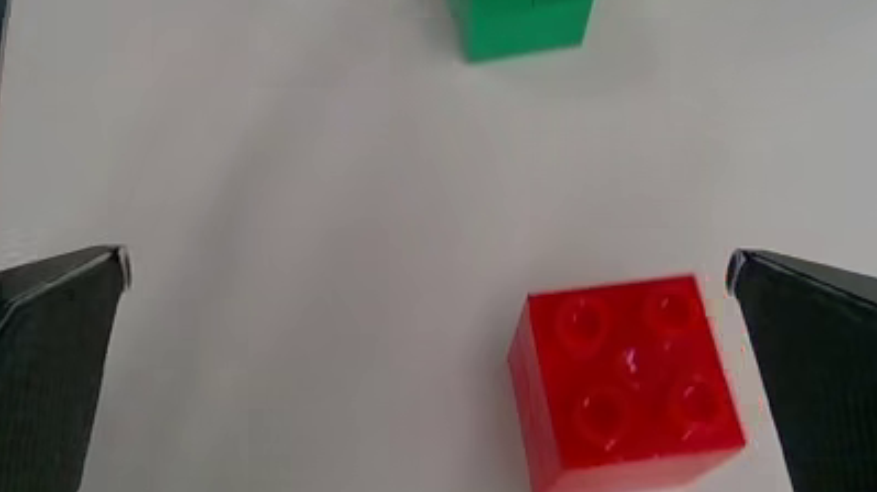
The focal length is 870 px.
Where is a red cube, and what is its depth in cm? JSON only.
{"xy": [625, 407], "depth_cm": 14.0}
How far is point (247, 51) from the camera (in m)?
0.222
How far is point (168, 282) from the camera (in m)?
0.190
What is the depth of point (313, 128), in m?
0.209
